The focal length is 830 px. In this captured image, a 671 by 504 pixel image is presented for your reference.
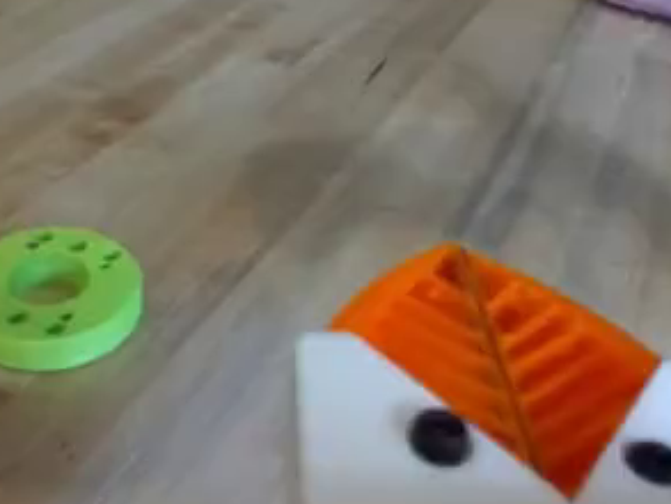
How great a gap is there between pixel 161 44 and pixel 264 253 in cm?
27.7

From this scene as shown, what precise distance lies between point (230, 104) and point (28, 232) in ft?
0.711

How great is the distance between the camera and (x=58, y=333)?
37.4 centimetres

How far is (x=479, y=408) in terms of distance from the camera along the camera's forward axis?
132 mm

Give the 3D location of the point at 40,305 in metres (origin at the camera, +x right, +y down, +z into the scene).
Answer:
(-0.146, 0.027, 0.401)

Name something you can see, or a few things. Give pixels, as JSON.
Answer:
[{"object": "orange wedge", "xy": [498, 349]}]

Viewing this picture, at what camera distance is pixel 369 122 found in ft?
1.967

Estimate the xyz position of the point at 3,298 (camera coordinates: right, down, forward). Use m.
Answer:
(-0.157, 0.022, 0.381)

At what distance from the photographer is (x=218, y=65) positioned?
645 millimetres

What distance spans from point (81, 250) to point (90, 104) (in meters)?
0.192

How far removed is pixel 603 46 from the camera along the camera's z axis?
75.9 centimetres

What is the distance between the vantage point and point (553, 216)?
0.532m

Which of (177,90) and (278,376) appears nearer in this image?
(278,376)

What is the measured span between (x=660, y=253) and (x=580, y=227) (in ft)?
0.154

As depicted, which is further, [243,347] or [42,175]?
[42,175]

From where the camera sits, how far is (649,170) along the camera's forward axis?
0.593 m

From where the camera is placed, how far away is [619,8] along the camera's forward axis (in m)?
0.836

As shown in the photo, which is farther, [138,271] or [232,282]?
[232,282]
